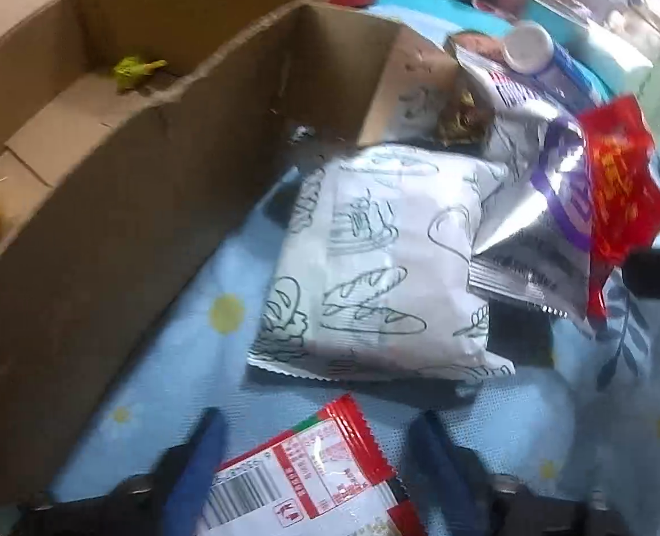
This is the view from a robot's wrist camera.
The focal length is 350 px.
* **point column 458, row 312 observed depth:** 3.7 inches
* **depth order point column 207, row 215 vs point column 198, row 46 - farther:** point column 198, row 46
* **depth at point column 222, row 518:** 3.7 inches
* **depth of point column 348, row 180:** 4.2 inches
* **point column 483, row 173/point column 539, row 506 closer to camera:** point column 539, row 506
